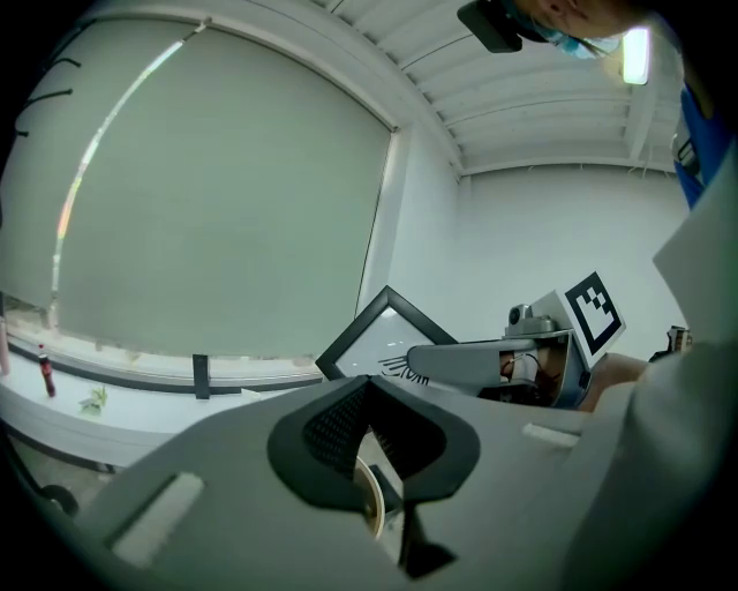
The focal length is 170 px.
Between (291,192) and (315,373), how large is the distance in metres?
1.216

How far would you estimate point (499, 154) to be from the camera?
52.73 inches

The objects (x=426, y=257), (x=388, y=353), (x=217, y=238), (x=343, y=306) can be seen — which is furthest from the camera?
(x=426, y=257)

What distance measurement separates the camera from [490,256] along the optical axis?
1.528 metres

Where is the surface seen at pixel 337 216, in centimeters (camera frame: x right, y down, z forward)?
(-19.4, -46.9, 104.7)

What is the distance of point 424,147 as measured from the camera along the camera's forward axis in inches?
50.03

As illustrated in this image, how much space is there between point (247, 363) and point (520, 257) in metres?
2.410

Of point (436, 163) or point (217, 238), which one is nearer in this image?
point (217, 238)

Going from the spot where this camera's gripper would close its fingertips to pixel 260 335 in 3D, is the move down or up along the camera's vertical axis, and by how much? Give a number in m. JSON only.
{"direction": "down", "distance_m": 0.181}

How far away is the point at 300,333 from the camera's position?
3.190 feet

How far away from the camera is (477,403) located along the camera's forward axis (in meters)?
0.061

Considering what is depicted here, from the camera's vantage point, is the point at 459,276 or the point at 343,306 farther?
the point at 459,276

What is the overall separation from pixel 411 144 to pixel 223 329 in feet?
5.812

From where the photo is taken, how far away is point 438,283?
5.239 feet

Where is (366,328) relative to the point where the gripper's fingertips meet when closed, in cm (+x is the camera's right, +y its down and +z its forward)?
(-1.0, -1.5, 6.6)

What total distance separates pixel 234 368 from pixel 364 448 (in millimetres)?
1078

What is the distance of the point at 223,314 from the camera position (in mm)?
680

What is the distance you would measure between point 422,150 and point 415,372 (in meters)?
1.758

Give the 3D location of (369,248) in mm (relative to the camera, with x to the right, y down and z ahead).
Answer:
(11, -305, 1252)

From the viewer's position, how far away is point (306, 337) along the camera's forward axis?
3.277 ft

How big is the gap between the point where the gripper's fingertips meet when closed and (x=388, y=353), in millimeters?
54

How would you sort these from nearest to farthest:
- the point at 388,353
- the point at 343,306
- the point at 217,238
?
1. the point at 388,353
2. the point at 217,238
3. the point at 343,306

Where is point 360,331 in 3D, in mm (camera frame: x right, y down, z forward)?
(-8, 42, 175)

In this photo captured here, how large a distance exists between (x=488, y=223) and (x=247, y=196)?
2.068m

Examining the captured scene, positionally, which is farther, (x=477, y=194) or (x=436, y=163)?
(x=477, y=194)

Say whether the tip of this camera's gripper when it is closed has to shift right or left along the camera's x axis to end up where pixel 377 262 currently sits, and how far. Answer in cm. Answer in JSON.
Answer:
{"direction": "right", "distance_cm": 5.8}

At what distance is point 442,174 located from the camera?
1507 mm
